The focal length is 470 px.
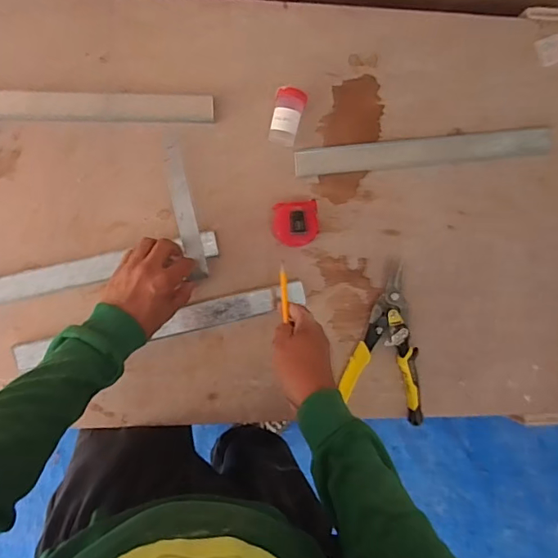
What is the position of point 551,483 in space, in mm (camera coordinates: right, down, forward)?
(818, 614, 1426)

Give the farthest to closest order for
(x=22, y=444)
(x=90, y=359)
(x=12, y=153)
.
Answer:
(x=12, y=153), (x=90, y=359), (x=22, y=444)

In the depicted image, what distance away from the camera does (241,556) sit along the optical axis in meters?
0.349

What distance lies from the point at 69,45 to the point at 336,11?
37.1 cm

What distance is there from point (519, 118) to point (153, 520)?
71.3 cm

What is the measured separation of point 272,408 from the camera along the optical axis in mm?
680

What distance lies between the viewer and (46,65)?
625 mm

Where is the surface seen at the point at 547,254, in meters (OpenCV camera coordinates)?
(0.403, -0.037, 0.715)

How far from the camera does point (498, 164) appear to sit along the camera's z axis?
2.331 feet

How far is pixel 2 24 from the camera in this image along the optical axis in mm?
604

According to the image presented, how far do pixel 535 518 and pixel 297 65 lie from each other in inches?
57.96

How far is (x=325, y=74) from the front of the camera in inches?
26.43

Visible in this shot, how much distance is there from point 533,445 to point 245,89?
132.6 centimetres

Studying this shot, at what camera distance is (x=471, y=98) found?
693mm

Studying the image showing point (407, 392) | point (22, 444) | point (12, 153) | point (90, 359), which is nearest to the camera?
point (22, 444)

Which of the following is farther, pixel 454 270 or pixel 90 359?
pixel 454 270

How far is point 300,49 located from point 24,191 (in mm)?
423

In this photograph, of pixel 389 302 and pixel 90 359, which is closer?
pixel 90 359

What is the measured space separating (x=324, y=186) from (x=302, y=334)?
9.75 inches

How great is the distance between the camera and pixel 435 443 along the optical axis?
4.595 ft

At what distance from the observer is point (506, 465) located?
1.426 metres

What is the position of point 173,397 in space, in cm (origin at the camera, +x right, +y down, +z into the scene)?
(-14.6, 16.3, 64.7)

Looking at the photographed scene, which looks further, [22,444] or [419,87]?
[419,87]
